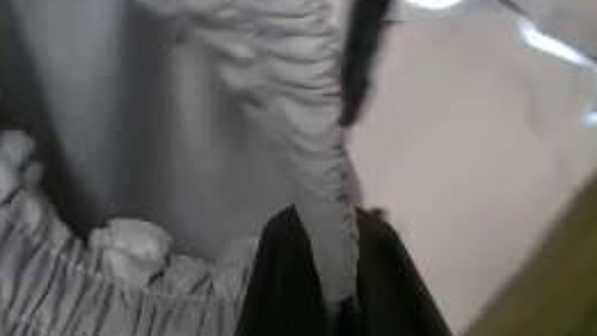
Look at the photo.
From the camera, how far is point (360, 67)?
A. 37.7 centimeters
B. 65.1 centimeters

B

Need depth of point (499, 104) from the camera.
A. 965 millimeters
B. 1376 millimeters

B

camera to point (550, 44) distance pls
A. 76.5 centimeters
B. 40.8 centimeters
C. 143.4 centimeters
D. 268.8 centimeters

C

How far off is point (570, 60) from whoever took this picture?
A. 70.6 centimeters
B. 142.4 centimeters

B

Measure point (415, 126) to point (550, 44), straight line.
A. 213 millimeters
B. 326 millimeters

B

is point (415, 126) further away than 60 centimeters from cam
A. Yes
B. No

A

